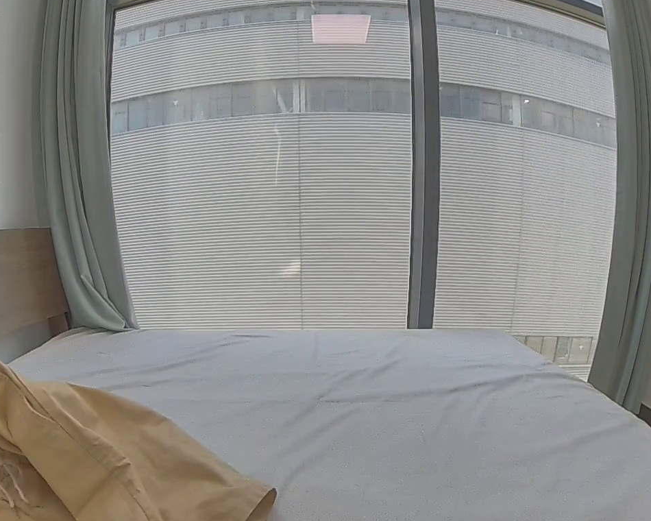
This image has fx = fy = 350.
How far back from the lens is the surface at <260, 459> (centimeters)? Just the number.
52.6
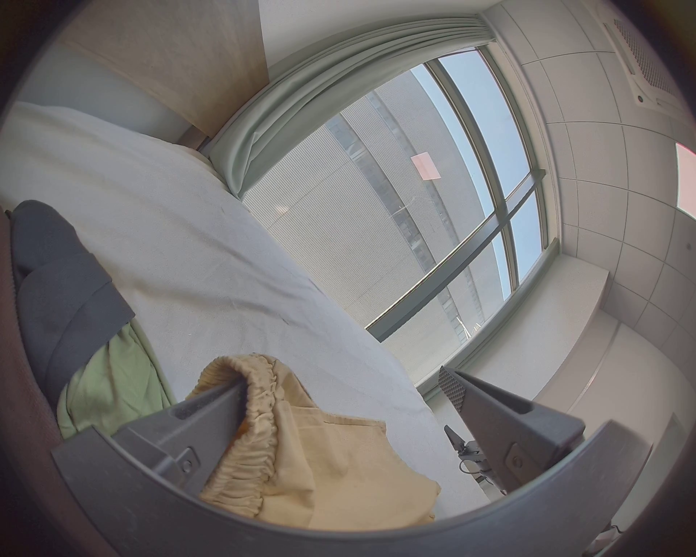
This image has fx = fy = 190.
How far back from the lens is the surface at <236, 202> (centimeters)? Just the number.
70.1
